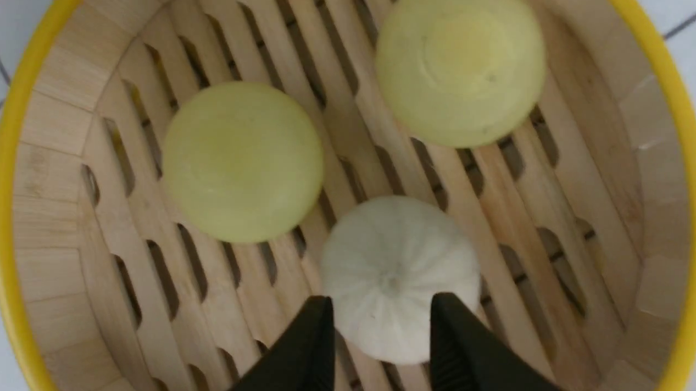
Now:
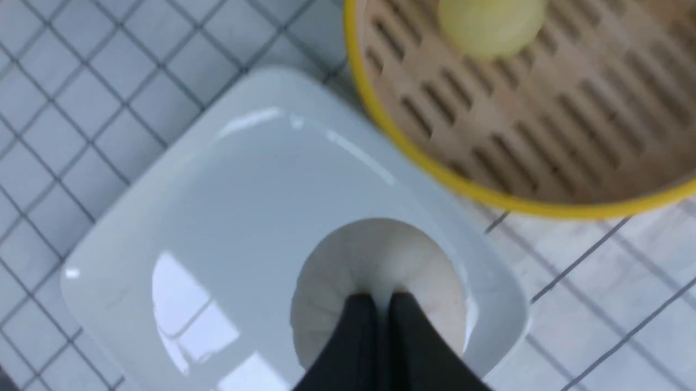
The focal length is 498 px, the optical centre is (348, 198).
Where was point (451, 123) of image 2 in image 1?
[172, 313]
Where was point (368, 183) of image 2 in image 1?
hidden
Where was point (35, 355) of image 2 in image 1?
out of view
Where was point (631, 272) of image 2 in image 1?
out of view
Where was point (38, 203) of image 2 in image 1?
out of view
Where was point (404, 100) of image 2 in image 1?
[116, 258]
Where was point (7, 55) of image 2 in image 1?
out of view
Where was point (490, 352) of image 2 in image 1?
out of view
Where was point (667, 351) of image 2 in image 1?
out of view
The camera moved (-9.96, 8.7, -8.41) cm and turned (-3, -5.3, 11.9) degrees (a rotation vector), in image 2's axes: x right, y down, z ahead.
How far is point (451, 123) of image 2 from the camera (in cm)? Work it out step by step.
Match in image 1: (172, 313)
Lens distortion: small
Corrected for the turn = (172, 313) rotated by (3, 5.3, -11.9) degrees = (247, 311)
Parallax in x = 247 − 451 = -204 px
Pixels from centre = 247 − 348 = -101 px
Depth = (focal length × move right − pixels from centre × move ahead) / parallax = (498 × (-9.96) − (-101) × (-8.41)) / (-204) = (-4960.08 − 849.41) / (-204) = -5809.49 / (-204) = 28.5 cm
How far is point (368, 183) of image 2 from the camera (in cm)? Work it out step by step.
Match in image 1: hidden, so can't triangulate
Depth by eye ≈ 30.8 cm
